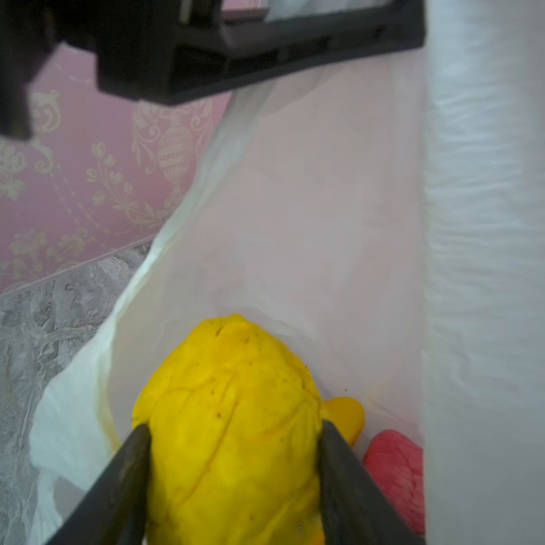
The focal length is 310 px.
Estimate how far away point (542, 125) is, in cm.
7.4
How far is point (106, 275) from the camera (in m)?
0.476
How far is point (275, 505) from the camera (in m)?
0.071
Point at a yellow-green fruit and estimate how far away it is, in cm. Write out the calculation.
Position in the image: (229, 402)
Edges: (150, 429), (321, 429)
Span in pixels = 321 - 150 = 171 px
Real span ≈ 4.6 cm
Depth = focal length * real span / span in pixels = 310 * 4.6 / 171 = 8.3 cm
